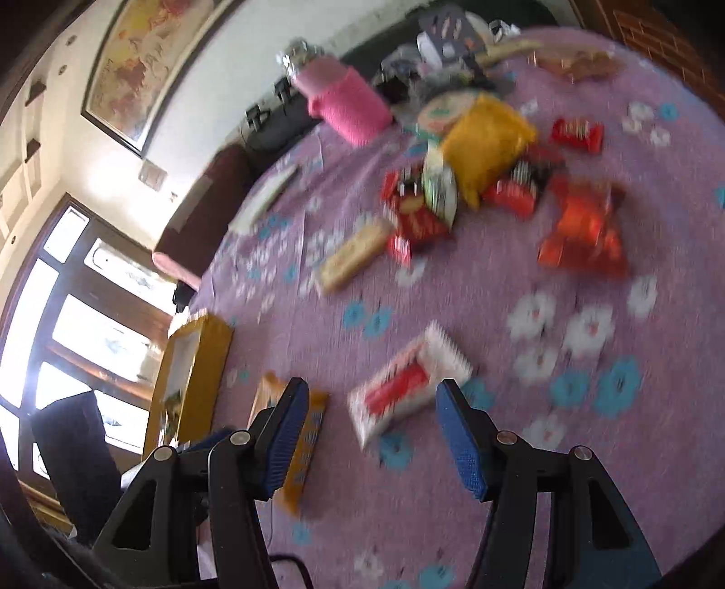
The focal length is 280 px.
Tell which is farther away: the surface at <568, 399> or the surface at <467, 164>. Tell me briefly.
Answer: The surface at <467, 164>.
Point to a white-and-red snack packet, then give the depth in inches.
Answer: <403, 390>, 5.6 inches
